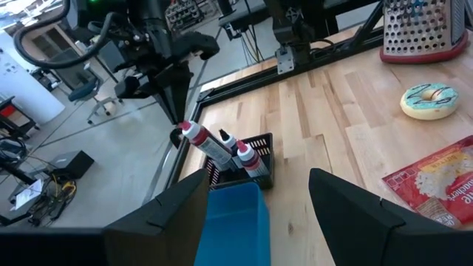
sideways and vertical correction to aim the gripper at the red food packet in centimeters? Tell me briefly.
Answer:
About 25.3 centimetres to the right and 11.7 centimetres down.
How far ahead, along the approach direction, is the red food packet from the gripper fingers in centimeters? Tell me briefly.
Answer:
Roughly 18.4 centimetres.
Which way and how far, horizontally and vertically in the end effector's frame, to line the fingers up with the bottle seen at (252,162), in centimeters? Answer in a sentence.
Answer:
Move the gripper 1.3 centimetres to the right and 13.3 centimetres down.
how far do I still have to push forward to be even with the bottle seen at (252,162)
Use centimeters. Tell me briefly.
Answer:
28.6 centimetres along the approach axis.
